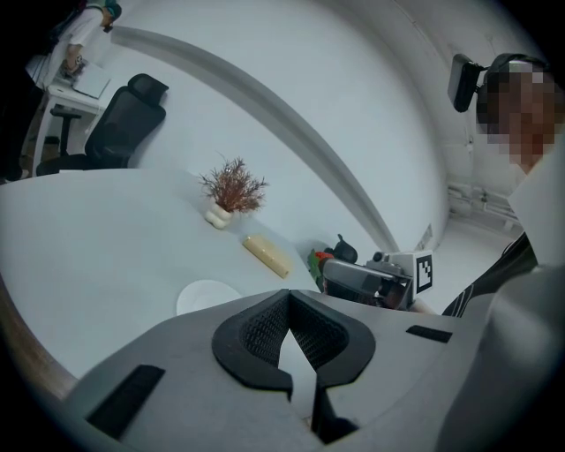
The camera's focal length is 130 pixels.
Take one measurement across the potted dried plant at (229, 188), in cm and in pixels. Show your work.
Actual size ≈ 18.1 cm
Endpoints: (219, 169), (242, 212)
Size in pixels = √((242 − 219)² + (212 − 169)²) = 49 px
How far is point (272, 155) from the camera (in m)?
0.88
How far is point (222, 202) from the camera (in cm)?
46.2
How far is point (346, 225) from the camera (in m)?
1.21
